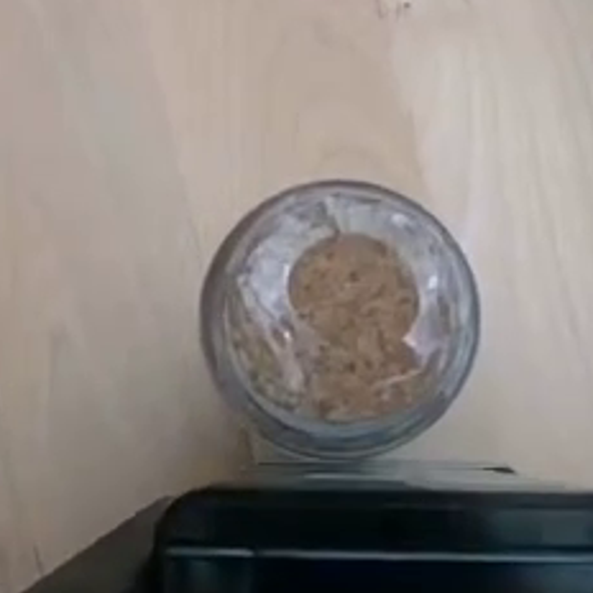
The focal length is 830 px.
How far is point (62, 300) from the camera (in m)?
0.16
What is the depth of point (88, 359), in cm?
16.3
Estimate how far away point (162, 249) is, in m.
0.17
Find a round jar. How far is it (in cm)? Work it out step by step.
Location: (336, 310)
Edges: (243, 222), (438, 418)
Size in pixels = √((438 - 243)² + (418 - 222)²) = 276 px
Real size ≈ 3.7 cm
Distance from the camera = focal length · real size / size in pixels = 830 · 3.7 / 276 = 11.1 cm
